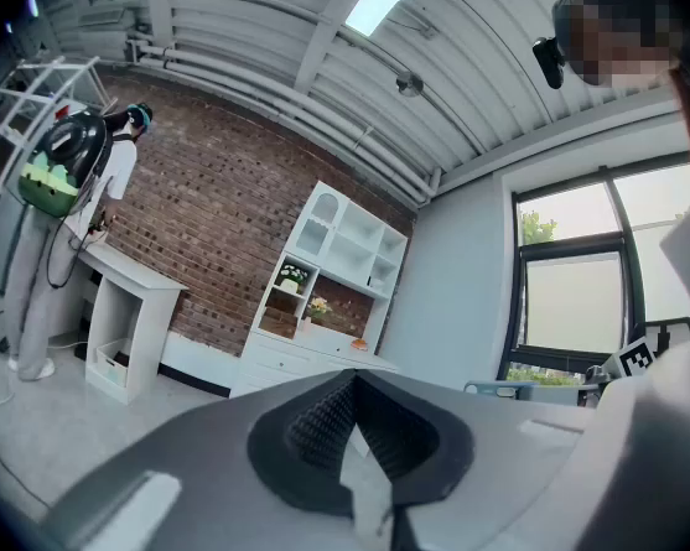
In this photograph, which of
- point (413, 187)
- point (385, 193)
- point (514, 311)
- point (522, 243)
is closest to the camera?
point (514, 311)

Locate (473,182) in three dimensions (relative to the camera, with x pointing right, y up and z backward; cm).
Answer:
(144.6, 107.1, -173.3)

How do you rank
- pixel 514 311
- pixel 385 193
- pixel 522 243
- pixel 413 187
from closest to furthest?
pixel 514 311 < pixel 522 243 < pixel 413 187 < pixel 385 193

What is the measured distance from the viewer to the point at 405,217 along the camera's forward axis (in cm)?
228.7

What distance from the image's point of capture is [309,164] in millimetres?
1756

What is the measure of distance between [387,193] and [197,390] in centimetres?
277.6

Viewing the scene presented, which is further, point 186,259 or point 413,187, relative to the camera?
point 413,187

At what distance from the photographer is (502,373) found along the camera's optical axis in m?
1.03

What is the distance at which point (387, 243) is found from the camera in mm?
1942

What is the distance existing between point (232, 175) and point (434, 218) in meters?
2.19

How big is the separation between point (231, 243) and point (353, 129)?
1.49m

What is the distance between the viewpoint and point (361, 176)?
2.03 meters

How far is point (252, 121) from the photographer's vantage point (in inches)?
59.07

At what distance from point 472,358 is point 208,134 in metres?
2.98

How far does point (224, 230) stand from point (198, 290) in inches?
20.60

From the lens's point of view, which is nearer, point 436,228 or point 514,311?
point 514,311

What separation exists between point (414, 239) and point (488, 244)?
3.239 ft

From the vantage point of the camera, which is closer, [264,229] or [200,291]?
[200,291]

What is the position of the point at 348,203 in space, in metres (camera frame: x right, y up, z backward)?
(0.029, 0.627, -1.572)

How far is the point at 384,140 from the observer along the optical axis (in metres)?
1.86

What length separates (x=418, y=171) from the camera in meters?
2.10

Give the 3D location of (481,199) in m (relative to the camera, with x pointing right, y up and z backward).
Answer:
(1.390, 0.792, -1.581)

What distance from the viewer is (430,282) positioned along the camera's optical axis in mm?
1786
